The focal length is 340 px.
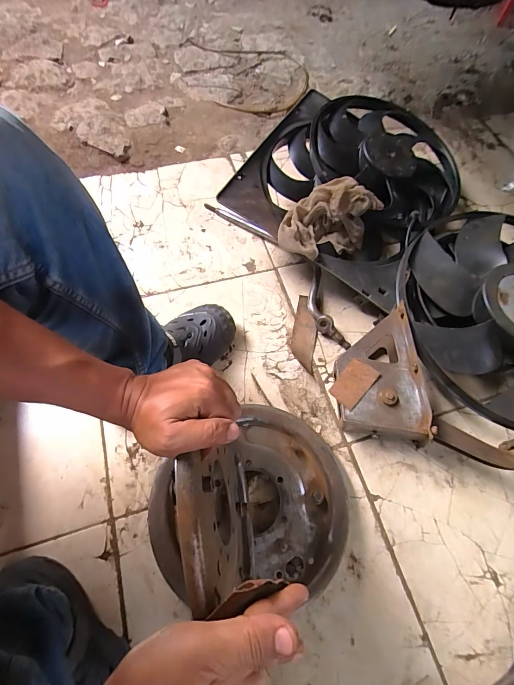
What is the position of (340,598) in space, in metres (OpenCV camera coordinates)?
(0.122, 0.373, 0.502)

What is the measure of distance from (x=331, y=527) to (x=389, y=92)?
1.085 meters

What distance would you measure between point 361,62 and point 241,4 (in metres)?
0.463

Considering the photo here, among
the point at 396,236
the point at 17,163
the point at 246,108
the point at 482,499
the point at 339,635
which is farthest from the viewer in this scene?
the point at 246,108

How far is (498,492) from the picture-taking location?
567mm

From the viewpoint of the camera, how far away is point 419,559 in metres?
0.525

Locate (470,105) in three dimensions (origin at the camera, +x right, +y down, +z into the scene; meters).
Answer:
(0.575, -0.639, 0.929)

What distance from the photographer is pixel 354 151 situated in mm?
759

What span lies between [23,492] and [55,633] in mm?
231

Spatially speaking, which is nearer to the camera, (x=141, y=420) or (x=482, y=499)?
(x=141, y=420)

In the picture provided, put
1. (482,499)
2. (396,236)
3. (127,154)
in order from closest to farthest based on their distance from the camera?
(482,499)
(396,236)
(127,154)

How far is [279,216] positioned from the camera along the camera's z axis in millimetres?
701

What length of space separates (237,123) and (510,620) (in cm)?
117.0

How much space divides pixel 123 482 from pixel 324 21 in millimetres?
1414

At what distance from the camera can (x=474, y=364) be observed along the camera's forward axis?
59.3cm

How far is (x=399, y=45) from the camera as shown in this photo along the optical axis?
3.468 feet

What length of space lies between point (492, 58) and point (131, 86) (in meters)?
1.033

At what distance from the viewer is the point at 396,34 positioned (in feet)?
3.427

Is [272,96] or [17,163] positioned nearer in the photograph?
[17,163]

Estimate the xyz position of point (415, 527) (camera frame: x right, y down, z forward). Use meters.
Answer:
(0.251, 0.293, 0.544)

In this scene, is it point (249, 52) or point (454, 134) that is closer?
point (454, 134)

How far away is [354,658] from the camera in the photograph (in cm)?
46.9

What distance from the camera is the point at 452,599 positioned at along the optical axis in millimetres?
503
